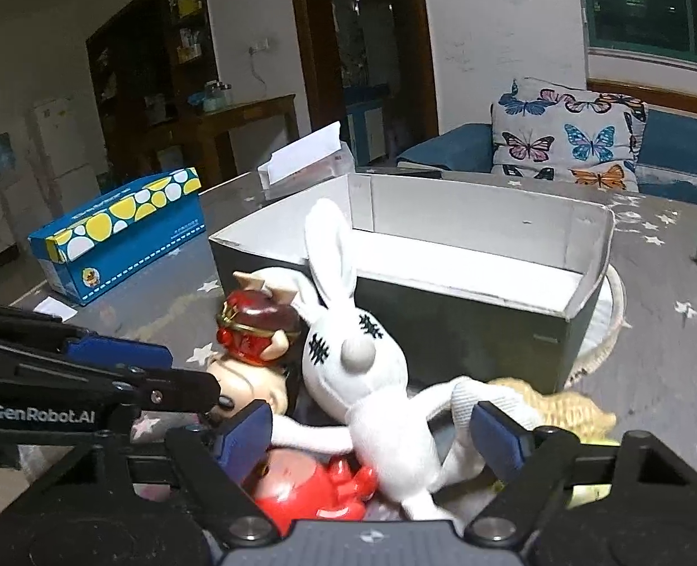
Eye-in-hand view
What distance is the spot at (137, 252) from the camera at? -> 48.3 centimeters.
is the spot at (627, 470) more distant from the lens than the spot at (415, 491) -> No.
Which has the lower depth value, the spot at (80, 44) or the spot at (379, 254)? -> The spot at (379, 254).
which is deeper the spot at (291, 49) or the spot at (390, 24) -> The spot at (390, 24).
distance the spot at (415, 491) and the spot at (291, 49) -> 261.8 centimeters.
